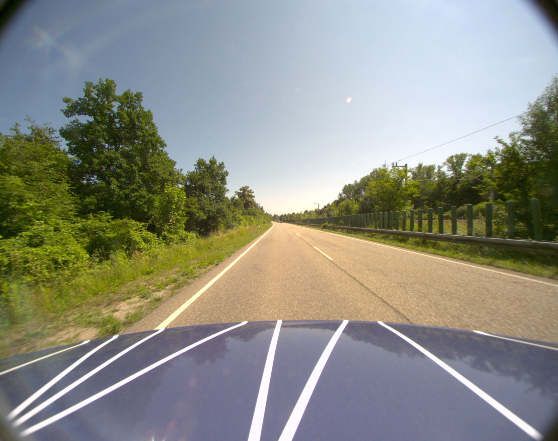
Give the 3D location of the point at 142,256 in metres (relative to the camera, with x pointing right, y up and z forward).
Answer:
(-5.15, -1.27, 7.32)

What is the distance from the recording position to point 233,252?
11131mm

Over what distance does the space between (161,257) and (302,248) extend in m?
7.14

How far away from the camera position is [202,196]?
35468 mm

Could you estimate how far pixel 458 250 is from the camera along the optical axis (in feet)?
26.3

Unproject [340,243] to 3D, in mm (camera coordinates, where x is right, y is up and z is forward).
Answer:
(4087, -1389, 13281)

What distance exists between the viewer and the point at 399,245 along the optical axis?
1058 centimetres

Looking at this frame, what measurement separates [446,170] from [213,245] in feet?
298

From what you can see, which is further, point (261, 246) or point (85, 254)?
point (261, 246)

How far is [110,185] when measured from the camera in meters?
19.4

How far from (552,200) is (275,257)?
10.8 m

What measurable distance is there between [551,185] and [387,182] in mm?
12079

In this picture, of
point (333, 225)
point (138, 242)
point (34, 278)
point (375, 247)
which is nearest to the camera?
point (34, 278)

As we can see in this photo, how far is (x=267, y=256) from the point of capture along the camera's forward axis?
30.4ft

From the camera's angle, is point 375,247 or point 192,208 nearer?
point 375,247

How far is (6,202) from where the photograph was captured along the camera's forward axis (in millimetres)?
4408

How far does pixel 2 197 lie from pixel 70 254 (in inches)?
71.7

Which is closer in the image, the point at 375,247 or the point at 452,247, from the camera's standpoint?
the point at 452,247

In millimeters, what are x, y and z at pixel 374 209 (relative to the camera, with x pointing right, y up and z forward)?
(10575, 1506, 22060)

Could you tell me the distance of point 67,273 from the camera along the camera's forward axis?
17.3 feet

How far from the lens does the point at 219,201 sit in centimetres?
3964

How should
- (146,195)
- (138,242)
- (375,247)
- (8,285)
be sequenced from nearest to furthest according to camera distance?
(8,285) → (138,242) → (375,247) → (146,195)

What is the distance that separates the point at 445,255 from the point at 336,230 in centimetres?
1771
